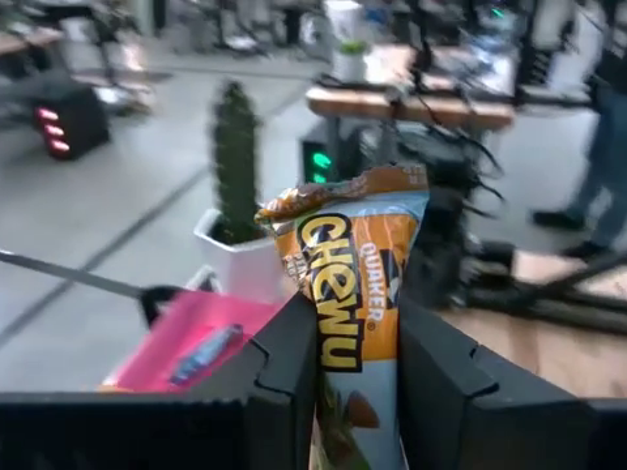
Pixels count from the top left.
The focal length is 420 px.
Query: How far from the point at 314,38 is the point at 18,344, in centimeters? Round it.
Result: About 415 cm.
Query: The point at 551,73 closer than the point at 399,358? True or false?
Result: False.
Query: Distance of the point at 551,73 relative to the point at 306,63, in centimeters? Round it.
Result: About 351 cm.
